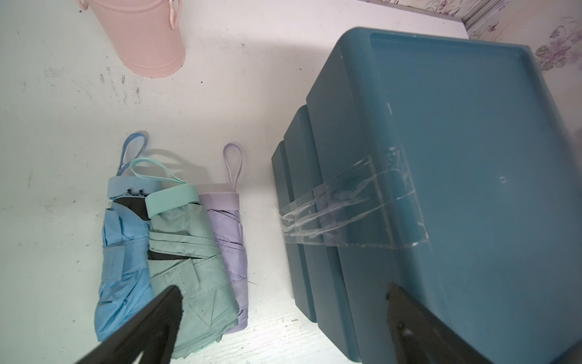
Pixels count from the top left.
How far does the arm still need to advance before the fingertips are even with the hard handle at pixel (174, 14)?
The hard handle at pixel (174, 14): 25.5 cm.
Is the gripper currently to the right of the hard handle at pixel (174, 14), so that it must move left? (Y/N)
Y.
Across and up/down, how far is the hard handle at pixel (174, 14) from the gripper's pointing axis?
Move the gripper 14.2 cm left and 14.6 cm up.
